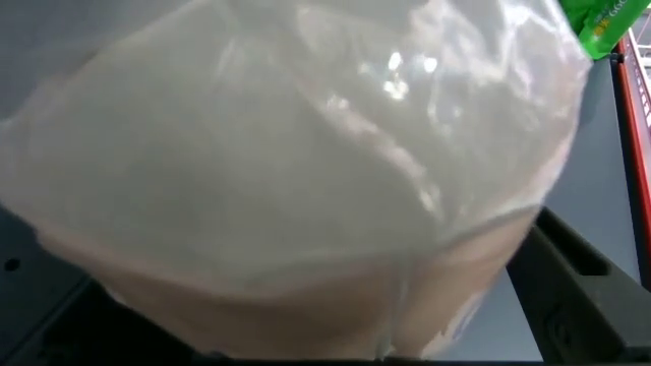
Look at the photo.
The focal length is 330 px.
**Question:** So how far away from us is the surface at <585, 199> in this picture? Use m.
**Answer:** Relative to the camera, the surface at <585, 199> sits at a depth of 0.227 m.

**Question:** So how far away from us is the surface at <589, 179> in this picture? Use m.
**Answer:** Relative to the camera, the surface at <589, 179> sits at a depth of 0.238 m.

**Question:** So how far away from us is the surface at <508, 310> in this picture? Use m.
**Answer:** Relative to the camera, the surface at <508, 310> sits at a depth of 0.186 m.

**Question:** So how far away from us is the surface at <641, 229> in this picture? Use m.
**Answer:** Relative to the camera, the surface at <641, 229> sits at a depth of 0.223 m.

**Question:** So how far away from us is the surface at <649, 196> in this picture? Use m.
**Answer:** Relative to the camera, the surface at <649, 196> sits at a depth of 0.233 m.

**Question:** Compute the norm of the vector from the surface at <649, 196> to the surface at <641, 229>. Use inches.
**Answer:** The segment joining the surface at <649, 196> and the surface at <641, 229> has a length of 1.1 in.

